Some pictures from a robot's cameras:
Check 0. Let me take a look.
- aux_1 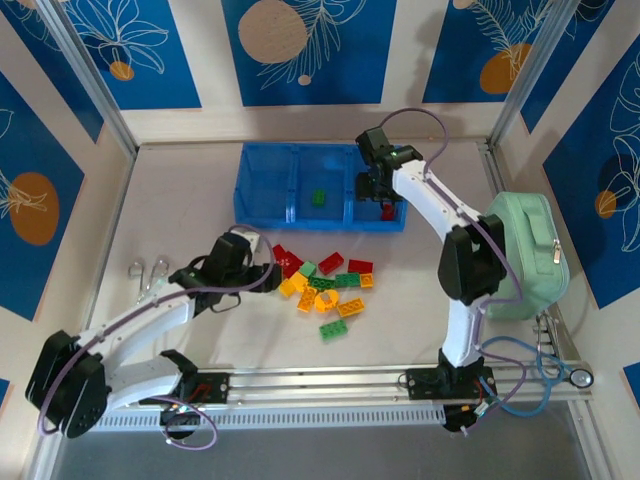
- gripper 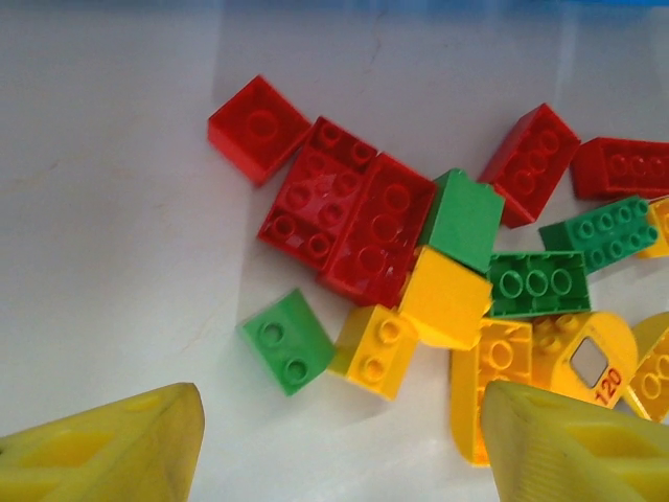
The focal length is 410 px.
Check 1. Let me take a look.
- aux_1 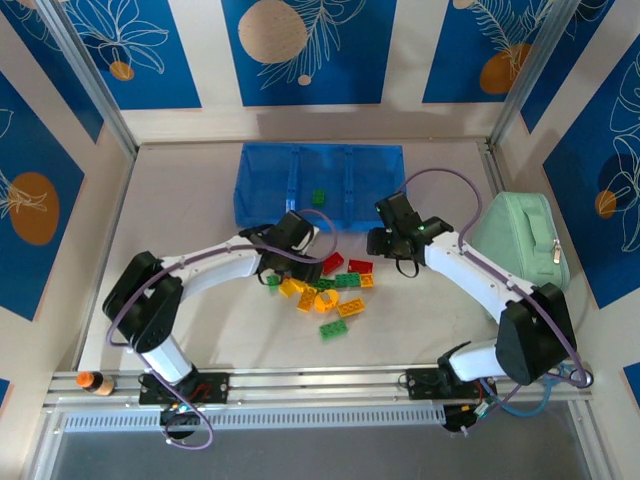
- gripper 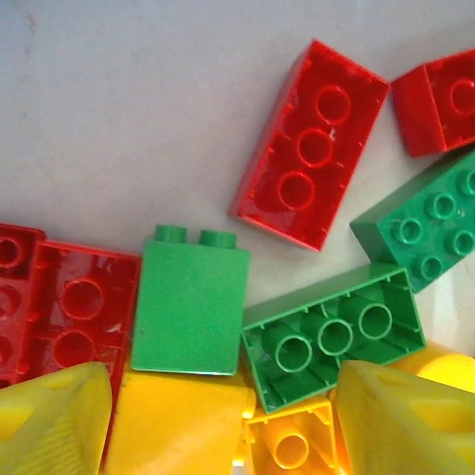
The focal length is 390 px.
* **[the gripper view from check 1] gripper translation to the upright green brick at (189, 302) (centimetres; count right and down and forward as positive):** [-1, 0, 3]
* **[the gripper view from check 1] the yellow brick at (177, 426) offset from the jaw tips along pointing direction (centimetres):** 1
